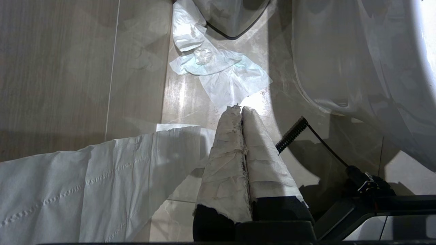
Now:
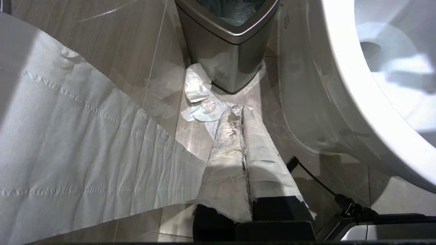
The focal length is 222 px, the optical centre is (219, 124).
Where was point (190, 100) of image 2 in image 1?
[180, 49]
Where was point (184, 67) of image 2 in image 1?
[170, 1]
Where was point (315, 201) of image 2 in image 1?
[319, 165]
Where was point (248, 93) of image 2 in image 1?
[253, 38]
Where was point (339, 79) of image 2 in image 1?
[413, 49]
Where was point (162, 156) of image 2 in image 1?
[134, 173]
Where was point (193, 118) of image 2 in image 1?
[185, 71]
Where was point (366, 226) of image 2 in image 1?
[385, 217]
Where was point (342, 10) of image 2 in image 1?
out of view
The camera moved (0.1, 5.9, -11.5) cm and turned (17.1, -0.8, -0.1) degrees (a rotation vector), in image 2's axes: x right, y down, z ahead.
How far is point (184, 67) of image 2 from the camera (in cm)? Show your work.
In image 1: (170, 1)
Lens distortion: small
With the camera's turn undone = (170, 1) rotated by (-17.1, 0.8, 0.1) degrees = (178, 77)
Parallax in y = 77 − 67 = 10 px
Pixels from centre = 77 − 124 = -47 px
Depth = (focal length × move down − pixels from centre × move ahead) ÷ parallax = (222 × 5.9 − (-47) × (-11.5)) ÷ 10 = (1309.8 − 540.5) ÷ 10 = 769.3 ÷ 10 = 76.9 cm
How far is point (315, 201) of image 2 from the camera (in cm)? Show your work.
In image 1: (319, 165)
Lens distortion: small
With the camera's turn undone = (319, 165) rotated by (-17.1, 0.8, 0.1) degrees = (334, 241)
Parallax in y = 241 − 201 = 40 px
Pixels from centre = 241 − 124 = 117 px
Depth = (focal length × move down − pixels from centre × move ahead) ÷ parallax = (222 × 5.9 − 117 × (-11.5)) ÷ 40 = (1309.8 − (-1345.5)) ÷ 40 = 2655.3 ÷ 40 = 66.4 cm
